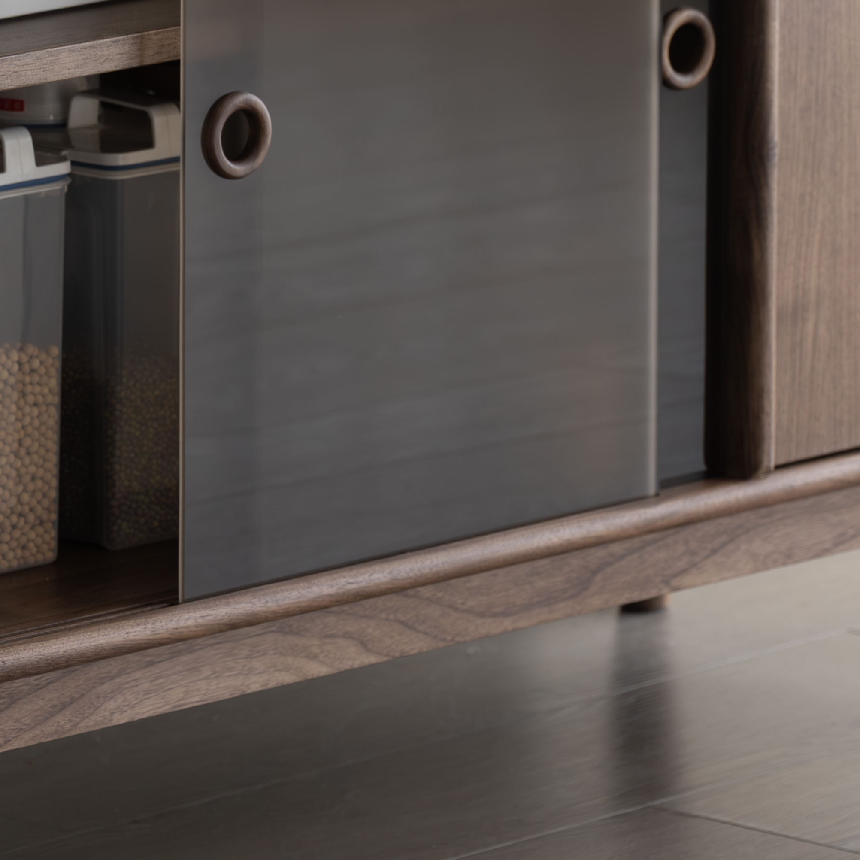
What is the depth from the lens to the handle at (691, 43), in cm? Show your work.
Edge pixels: (688, 7), (684, 90)
Real size parallel to the image plane ≈ 5.0 cm
Size in pixels = √((688 - 684)² + (90 - 7)²) = 83 px
Focal length ≈ 10040 px
Depth = focal length · real size / size in pixels = 10040 · 5.0 / 83 = 604.8 cm
